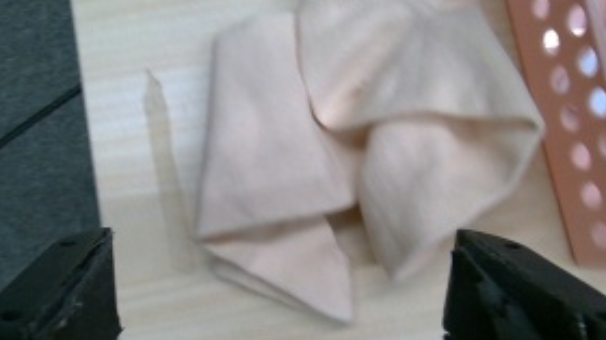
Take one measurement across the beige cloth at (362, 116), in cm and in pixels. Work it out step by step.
Actual size ≈ 13.7 cm
Edges: (204, 242), (484, 20)
Size in the image = √((484 - 204)² + (242 - 20)²) = 357 px
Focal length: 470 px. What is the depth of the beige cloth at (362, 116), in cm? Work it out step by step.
Distance = focal length × actual size / size in the image = 470 × 13.7 / 357 = 18.0 cm
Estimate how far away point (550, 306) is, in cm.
7.2
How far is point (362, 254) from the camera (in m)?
0.198
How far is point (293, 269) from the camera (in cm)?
18.7
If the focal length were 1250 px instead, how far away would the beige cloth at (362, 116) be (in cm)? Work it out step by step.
Distance = focal length × actual size / size in the image = 1250 × 13.7 / 357 = 48.0 cm
